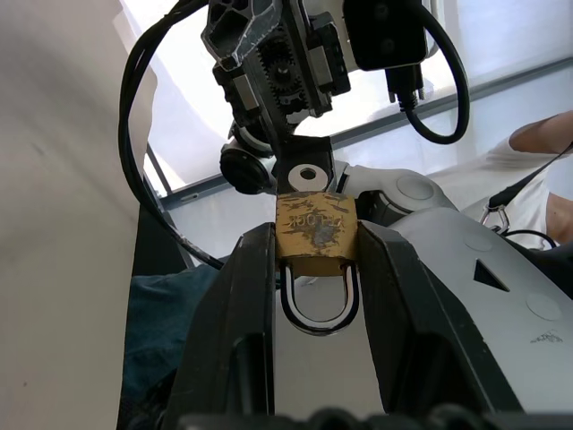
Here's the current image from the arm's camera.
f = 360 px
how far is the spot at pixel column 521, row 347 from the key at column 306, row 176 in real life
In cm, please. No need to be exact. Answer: 17
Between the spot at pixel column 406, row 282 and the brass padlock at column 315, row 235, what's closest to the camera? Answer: spot at pixel column 406, row 282
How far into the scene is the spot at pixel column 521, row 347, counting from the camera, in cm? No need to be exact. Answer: 20
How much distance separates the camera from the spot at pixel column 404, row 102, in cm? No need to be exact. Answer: 20
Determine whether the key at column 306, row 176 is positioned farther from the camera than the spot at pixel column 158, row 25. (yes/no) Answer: no
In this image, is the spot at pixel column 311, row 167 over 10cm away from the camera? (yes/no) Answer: yes
